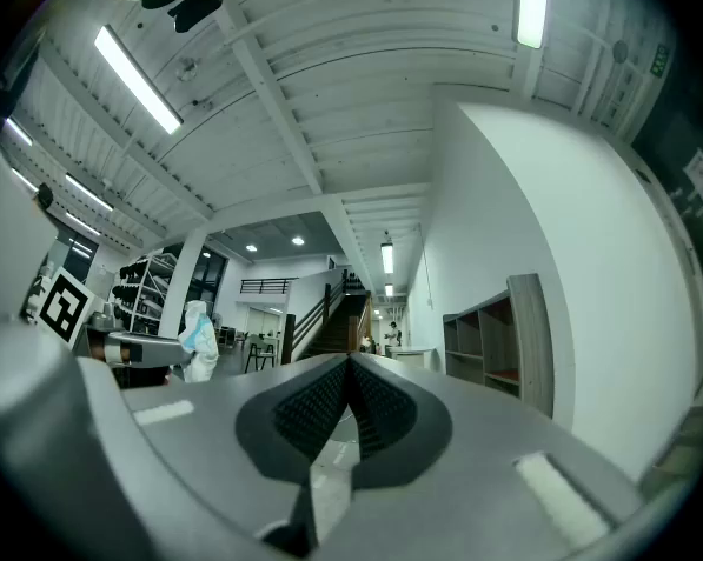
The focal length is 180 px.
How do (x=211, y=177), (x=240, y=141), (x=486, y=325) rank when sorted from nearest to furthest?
(x=486, y=325), (x=240, y=141), (x=211, y=177)

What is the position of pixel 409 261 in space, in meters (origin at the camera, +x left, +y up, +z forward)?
(-1.305, 0.419, 3.893)

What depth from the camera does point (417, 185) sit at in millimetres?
1719

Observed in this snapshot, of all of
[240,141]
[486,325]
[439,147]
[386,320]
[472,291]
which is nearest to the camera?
[486,325]

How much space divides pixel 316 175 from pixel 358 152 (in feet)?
1.712

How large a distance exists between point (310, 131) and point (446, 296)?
2063 millimetres

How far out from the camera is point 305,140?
1.437 m

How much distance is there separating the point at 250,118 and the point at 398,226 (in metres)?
2.449

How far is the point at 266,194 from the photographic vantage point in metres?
2.138

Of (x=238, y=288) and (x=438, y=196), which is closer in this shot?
(x=438, y=196)

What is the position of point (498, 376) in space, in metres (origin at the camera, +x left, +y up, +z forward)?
(-0.539, -0.365, 0.505)

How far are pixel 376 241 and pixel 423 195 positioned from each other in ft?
4.213

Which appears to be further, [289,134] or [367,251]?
[367,251]

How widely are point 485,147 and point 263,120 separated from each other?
71.43 inches

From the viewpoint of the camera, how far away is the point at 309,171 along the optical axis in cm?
160.5

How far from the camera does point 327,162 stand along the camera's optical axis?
1707 mm

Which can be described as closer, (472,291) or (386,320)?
(472,291)

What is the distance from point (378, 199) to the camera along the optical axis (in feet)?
7.340

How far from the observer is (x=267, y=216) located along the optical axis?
88.50 inches

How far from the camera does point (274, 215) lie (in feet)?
7.312

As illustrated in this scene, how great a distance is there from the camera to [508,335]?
61.9 cm

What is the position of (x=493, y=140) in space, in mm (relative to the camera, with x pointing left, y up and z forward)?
(-674, 648, 554)

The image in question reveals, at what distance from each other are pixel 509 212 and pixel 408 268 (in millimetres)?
3778
